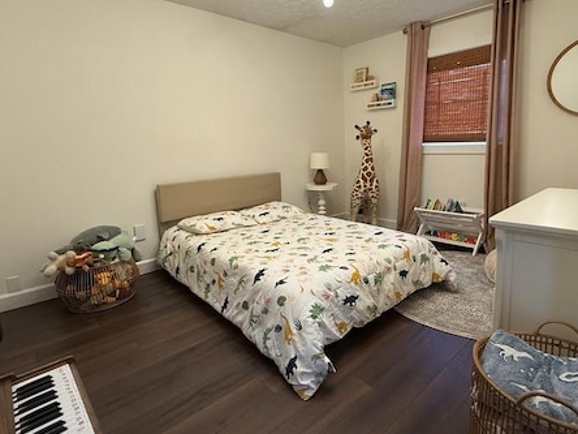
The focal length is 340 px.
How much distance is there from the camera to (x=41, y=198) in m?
2.59

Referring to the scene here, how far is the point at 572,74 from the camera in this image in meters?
2.69

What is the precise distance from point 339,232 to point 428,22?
8.22 ft

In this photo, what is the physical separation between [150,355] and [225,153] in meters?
2.06

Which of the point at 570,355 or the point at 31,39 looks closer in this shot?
the point at 570,355

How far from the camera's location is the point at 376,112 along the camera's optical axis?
4160mm

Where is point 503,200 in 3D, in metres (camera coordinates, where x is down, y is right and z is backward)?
(-0.17, 2.01, -3.13)

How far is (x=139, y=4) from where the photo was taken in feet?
9.10

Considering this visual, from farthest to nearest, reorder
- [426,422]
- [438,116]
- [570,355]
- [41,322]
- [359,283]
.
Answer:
[438,116], [41,322], [359,283], [426,422], [570,355]

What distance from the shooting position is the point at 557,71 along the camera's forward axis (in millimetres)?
2742

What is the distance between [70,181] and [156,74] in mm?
1123

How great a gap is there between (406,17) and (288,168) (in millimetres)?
2032

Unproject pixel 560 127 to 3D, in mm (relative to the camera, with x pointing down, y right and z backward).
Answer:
(-786, 2353, -2820)

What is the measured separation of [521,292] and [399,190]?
277 cm

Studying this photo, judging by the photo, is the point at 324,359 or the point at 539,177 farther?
the point at 539,177

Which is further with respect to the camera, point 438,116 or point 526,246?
point 438,116

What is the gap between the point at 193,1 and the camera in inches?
115

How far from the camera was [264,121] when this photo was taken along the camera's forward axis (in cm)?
373

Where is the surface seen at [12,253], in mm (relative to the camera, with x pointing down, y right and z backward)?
(243, -1955, -2543)

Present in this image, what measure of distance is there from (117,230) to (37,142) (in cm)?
83

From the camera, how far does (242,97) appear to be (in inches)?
138

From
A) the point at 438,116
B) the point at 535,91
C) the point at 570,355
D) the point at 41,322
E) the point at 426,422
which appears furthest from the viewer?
the point at 438,116

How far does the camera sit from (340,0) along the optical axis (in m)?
2.89
